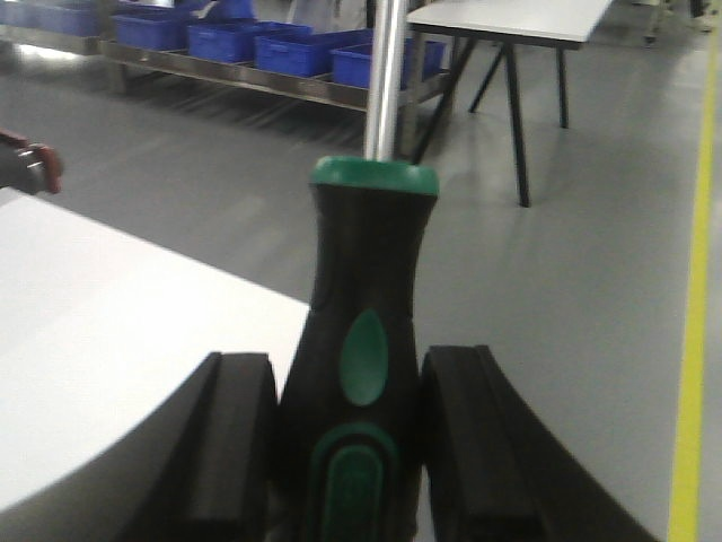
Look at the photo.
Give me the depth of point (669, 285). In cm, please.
199.0 centimetres
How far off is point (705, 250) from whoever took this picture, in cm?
217.9 centimetres
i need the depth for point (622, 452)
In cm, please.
141.5 centimetres
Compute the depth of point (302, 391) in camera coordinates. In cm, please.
10.0 centimetres
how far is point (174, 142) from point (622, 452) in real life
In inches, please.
97.8 inches
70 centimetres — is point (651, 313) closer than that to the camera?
no
